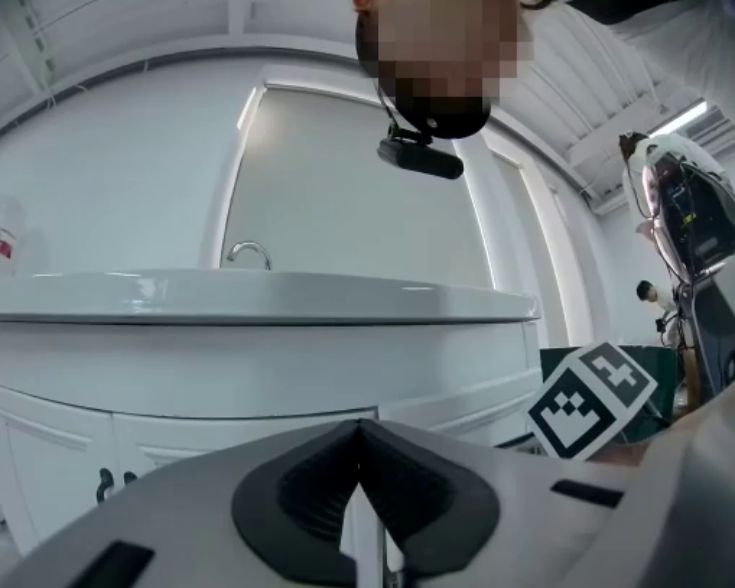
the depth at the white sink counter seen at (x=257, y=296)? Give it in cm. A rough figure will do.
19
